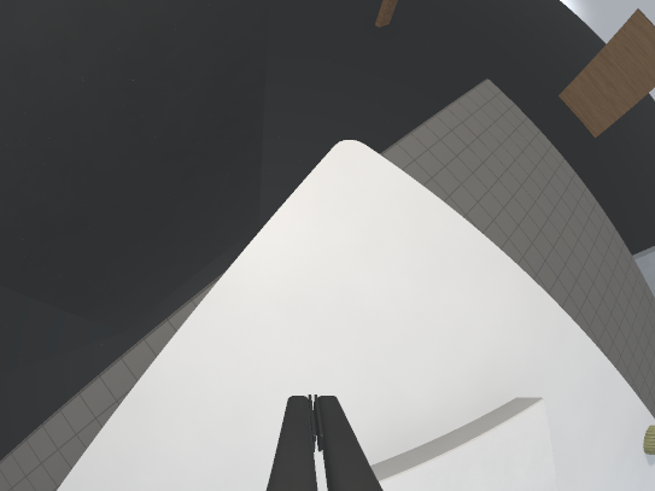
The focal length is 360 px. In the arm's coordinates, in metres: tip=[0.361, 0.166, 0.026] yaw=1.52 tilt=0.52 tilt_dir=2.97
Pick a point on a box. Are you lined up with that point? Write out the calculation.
Box: at (479, 478)
Spot straight below the gripper: (291, 391)
Gap right in the image ≈ 0.093 m
Gap up in the image ≈ -0.049 m
Image right, in the arm's axes = (cos(yaw), sin(yaw)) = (cos(1.52), sin(1.52)) = (0.051, 0.999)
Image up, in the arm's axes = (-sin(yaw), cos(yaw)) = (-0.999, 0.051)
Move = gap right × image right + gap up × image up = 0.093 × (0.051, 0.999) + (-0.049) × (-0.999, 0.051) = (0.054, 0.090) m
New position = tip + move = (0.361, 0.166) + (0.054, 0.090) = (0.415, 0.256) m
Distance to move = √(0.054² + 0.090²) = 0.105 m
Lined up (within 0.02 m)? 0.105 ≥ 0.02, so no
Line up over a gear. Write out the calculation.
Gear: at (651, 437)
Spot straight below the gripper: (291, 391)
Gap right in the image ≈ 0.311 m
Gap up in the image ≈ -0.074 m
Image right, in the arm's axes = (cos(yaw), sin(yaw)) = (cos(1.52), sin(1.52)) = (0.051, 0.999)
Image up, in the arm's axes = (-sin(yaw), cos(yaw)) = (-0.999, 0.051)
Move = gap right × image right + gap up × image up = 0.311 × (0.051, 0.999) + (-0.074) × (-0.999, 0.051) = (0.090, 0.307) m
New position = tip + move = (0.361, 0.166) + (0.090, 0.307) = (0.451, 0.473) m
Distance to move = √(0.090² + 0.307²) = 0.320 m
Lined up before the move (within 0.02 m)? 0.320 ≥ 0.02, so no
